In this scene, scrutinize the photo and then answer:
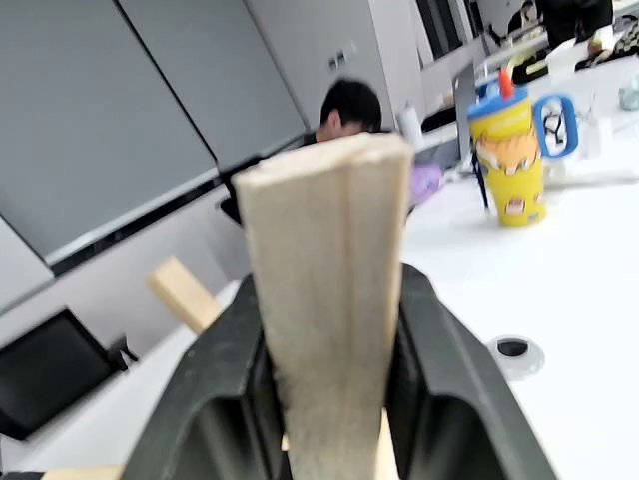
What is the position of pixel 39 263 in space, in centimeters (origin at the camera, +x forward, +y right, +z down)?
(125.0, -118.5, 4.4)

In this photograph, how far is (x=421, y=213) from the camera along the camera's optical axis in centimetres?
72.6

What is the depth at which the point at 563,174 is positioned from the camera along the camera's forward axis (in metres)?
0.521

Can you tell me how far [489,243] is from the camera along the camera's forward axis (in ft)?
1.648

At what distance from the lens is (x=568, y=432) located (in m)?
0.239

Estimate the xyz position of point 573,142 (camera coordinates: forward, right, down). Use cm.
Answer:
(43.6, 35.9, -15.9)

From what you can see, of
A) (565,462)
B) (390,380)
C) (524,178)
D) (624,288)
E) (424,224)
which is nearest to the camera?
(390,380)

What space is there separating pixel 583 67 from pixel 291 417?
5.488ft

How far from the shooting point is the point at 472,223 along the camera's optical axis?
22.93 inches

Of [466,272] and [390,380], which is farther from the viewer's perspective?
[466,272]

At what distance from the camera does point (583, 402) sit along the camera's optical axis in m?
0.253

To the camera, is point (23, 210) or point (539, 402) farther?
point (23, 210)

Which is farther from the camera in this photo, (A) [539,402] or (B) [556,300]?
(B) [556,300]

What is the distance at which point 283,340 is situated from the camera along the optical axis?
0.060 meters

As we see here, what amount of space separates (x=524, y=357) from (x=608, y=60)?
142.6cm

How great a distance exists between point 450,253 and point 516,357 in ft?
0.788

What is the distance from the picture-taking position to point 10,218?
4.191 feet

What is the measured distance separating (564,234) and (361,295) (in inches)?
20.15

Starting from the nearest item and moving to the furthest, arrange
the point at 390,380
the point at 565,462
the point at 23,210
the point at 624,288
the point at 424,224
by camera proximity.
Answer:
the point at 390,380, the point at 565,462, the point at 624,288, the point at 424,224, the point at 23,210

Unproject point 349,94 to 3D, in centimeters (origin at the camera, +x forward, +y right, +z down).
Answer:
(101.7, 8.2, -53.1)

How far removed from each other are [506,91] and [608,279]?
0.274 metres

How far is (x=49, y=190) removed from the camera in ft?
4.531

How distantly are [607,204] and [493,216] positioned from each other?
16.0cm
